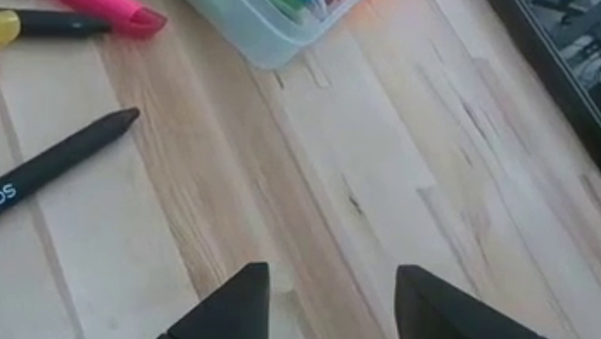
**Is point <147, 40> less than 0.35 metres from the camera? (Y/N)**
Y.

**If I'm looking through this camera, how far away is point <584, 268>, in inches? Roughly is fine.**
15 inches.

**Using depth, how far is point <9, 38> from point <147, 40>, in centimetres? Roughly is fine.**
7 centimetres.

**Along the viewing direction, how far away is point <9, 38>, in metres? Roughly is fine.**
0.20 metres.

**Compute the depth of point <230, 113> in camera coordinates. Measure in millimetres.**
265 millimetres.

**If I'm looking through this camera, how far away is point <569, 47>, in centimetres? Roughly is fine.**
318 centimetres.

